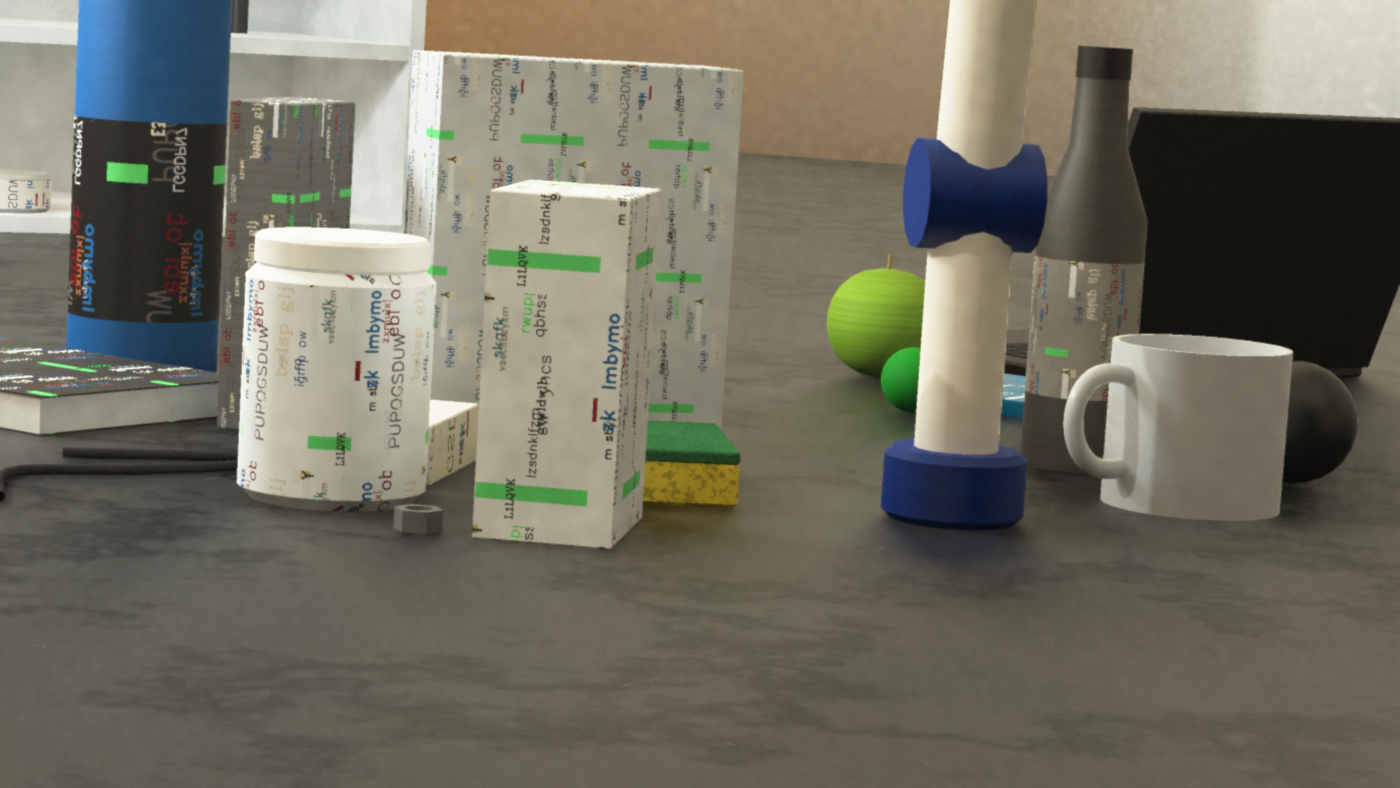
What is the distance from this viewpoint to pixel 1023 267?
3.15m

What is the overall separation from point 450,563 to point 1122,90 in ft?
1.84

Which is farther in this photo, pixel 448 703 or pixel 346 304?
pixel 346 304

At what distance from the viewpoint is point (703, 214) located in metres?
1.71

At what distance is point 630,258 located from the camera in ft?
4.58

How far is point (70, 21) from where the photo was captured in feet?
10.39

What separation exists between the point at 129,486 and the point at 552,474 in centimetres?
22.4

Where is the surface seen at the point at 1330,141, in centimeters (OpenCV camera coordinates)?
(43.2, -17.3, 217.5)

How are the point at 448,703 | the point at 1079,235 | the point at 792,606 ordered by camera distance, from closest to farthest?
the point at 448,703
the point at 792,606
the point at 1079,235

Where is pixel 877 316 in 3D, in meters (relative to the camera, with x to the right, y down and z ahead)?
(0.117, -0.051, 2.092)

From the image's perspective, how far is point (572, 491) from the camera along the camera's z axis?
140.2 cm

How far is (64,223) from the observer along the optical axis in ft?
9.42

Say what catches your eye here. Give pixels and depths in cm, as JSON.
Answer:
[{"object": "laptop", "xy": [1266, 231], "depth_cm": 218.3}, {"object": "bottle", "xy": [1084, 262], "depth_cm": 172.0}]

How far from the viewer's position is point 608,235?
1387 mm

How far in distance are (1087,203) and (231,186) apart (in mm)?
460

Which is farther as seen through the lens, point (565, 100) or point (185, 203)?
point (185, 203)

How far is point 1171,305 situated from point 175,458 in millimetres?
829

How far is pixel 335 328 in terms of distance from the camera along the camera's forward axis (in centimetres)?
144.5
